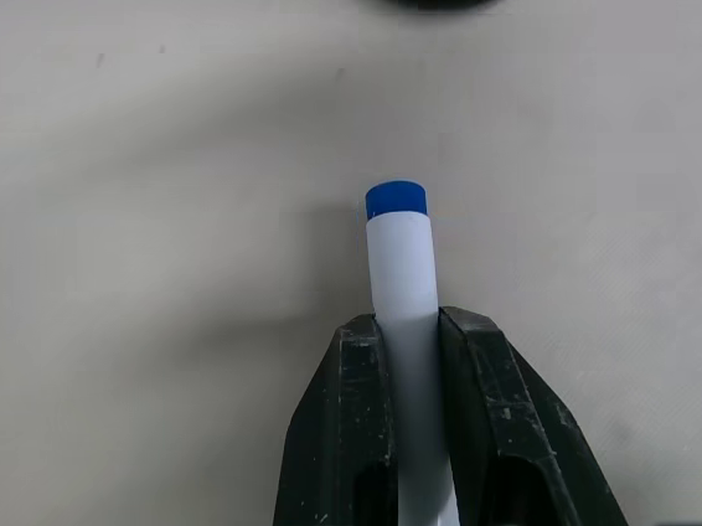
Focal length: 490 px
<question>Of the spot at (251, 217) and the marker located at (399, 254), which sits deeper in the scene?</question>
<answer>the spot at (251, 217)</answer>
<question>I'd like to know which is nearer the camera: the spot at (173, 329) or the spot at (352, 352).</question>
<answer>the spot at (352, 352)</answer>
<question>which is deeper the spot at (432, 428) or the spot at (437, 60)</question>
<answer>the spot at (437, 60)</answer>
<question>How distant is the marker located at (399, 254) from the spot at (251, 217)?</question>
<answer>4.0 cm</answer>
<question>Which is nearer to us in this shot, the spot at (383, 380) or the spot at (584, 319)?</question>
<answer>the spot at (383, 380)</answer>
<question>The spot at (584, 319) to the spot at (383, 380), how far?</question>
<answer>5.9 cm</answer>
